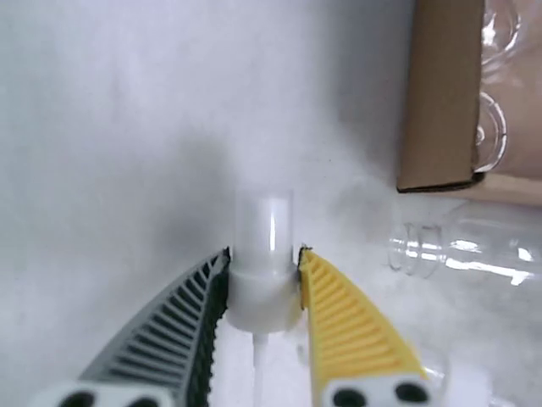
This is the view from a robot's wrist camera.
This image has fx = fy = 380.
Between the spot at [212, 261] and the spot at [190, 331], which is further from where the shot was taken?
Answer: It would be the spot at [212, 261].
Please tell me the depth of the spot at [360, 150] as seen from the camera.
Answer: Depth: 15.5 centimeters.
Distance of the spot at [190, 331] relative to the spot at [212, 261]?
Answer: ~3.1 centimeters
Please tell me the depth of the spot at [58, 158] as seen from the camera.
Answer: I'd say 14.7 centimeters.
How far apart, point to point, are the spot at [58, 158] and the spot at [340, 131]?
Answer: Looks like 11.0 centimeters.
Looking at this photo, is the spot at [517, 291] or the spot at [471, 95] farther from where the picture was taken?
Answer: I'd go with the spot at [517, 291].
